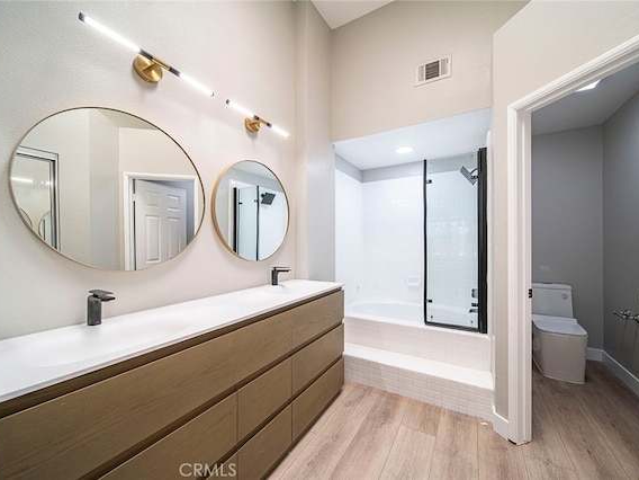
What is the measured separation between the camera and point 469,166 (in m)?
2.50

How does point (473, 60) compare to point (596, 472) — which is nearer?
point (596, 472)

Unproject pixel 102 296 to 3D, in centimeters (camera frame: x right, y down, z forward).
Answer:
(-89, 24, 106)

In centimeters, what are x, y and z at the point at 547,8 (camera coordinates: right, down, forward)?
(123, -124, 129)

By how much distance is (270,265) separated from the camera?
2.08 metres

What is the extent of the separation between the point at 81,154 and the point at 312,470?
1.93m

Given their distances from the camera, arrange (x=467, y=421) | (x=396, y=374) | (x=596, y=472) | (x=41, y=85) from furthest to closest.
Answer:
(x=396, y=374)
(x=467, y=421)
(x=596, y=472)
(x=41, y=85)

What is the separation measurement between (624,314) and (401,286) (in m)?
2.07

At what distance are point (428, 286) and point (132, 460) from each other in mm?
2707

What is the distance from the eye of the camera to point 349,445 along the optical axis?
5.03ft

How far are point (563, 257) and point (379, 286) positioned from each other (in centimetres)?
217

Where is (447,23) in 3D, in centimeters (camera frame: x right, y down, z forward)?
(108, -183, 206)

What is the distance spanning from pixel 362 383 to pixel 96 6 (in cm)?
293

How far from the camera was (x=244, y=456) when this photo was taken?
1169 mm

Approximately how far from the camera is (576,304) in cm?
269

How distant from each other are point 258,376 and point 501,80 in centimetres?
228

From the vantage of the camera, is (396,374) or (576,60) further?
(396,374)

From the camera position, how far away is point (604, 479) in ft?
4.13

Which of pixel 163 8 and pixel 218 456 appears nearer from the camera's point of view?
pixel 218 456

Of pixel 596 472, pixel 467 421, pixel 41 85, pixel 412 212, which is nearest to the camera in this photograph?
pixel 41 85

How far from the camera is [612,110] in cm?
236

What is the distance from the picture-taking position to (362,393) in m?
2.08

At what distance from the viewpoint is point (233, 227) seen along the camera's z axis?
177 cm
